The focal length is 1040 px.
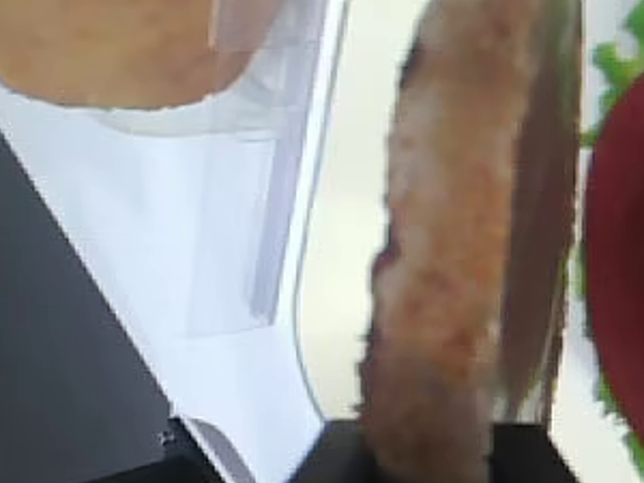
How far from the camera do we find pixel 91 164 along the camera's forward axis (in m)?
0.514

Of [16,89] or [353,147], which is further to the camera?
[16,89]

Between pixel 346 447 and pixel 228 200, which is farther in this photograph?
pixel 228 200

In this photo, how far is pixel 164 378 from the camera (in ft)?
1.533

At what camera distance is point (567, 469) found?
0.102 meters

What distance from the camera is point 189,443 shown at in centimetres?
49.7

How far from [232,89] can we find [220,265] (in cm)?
7.6

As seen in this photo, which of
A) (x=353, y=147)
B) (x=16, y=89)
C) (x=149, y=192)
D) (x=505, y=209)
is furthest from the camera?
(x=149, y=192)

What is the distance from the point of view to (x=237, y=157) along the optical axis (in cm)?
34.5

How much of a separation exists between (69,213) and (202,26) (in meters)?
0.276

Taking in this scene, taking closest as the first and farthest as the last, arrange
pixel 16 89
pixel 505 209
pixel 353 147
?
pixel 505 209 → pixel 353 147 → pixel 16 89

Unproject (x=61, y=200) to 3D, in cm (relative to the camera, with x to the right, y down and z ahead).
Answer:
(-13.4, -2.1, 56.6)

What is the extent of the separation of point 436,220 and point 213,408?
1.102 feet

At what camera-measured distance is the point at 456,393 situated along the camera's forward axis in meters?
0.101

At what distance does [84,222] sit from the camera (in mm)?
535

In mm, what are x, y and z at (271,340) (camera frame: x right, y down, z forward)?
(-17, 34, 368)

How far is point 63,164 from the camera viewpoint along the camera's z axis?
553 millimetres

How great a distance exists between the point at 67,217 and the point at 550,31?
0.477 m

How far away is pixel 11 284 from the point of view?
0.804 metres

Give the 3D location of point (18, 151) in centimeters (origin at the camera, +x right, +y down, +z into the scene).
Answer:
(-17.1, -5.1, 62.5)

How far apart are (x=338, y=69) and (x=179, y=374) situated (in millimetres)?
233

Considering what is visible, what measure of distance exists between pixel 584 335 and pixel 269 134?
142 millimetres
